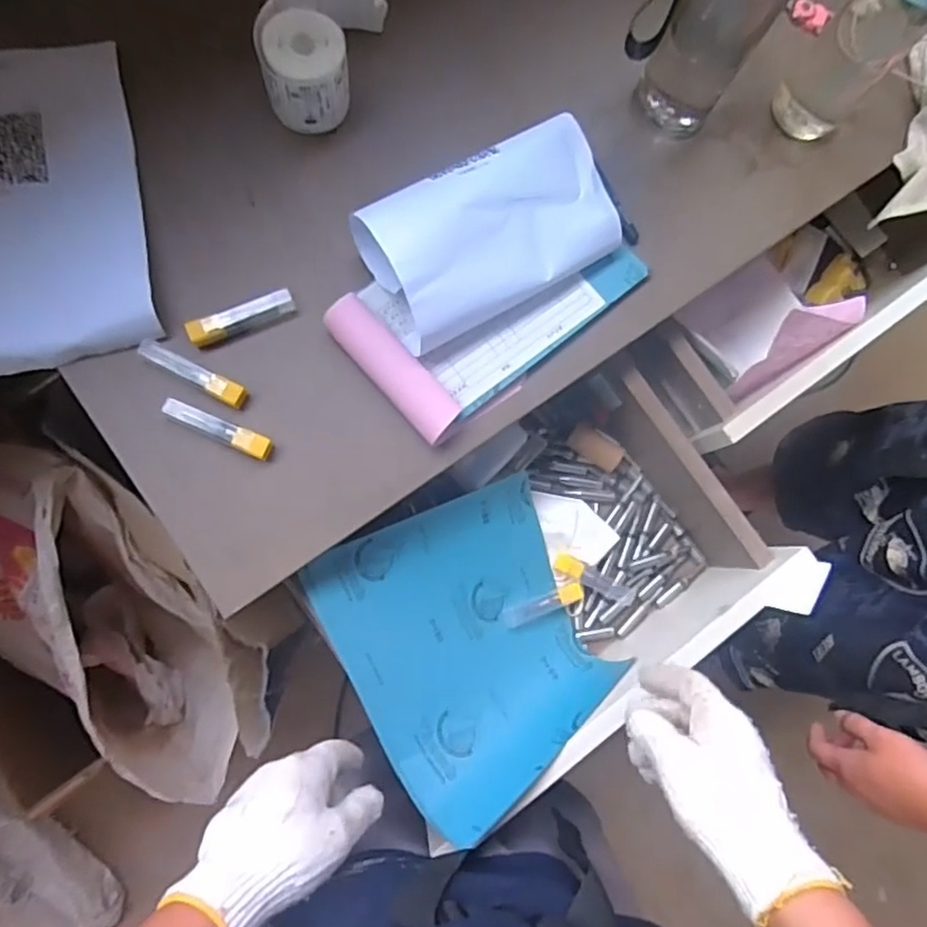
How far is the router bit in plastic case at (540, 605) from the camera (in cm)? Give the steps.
Opposite edges: (505, 623), (583, 588)
Real span ≈ 8.6 cm
Apparent span = √((583 - 505)² + (623 - 588)²) = 85 px
Focal length ≈ 650 px
Distance = focal length · real span / apparent span = 650 · 8.6 / 85 = 65.8 cm
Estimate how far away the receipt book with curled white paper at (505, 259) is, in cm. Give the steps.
Opposite edges: (335, 342), (588, 143)
Real span ≈ 26.5 cm
Apparent span = √((588 - 335)² + (342 - 143)²) = 322 px
Distance = focal length · real span / apparent span = 650 · 26.5 / 322 = 53.5 cm
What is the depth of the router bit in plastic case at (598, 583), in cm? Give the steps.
Opposite edges: (552, 560), (629, 604)
Real span ≈ 9.3 cm
Apparent span = √((629 - 552)² + (604 - 560)²) = 89 px
Distance = focal length · real span / apparent span = 650 · 9.3 / 89 = 67.9 cm
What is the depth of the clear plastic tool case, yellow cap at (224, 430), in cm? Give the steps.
Opposite edges: (164, 403), (272, 453)
Real span ≈ 9.5 cm
Apparent span = √((272 - 164)² + (453 - 403)²) = 119 px
Distance = focal length · real span / apparent span = 650 · 9.5 / 119 = 51.9 cm
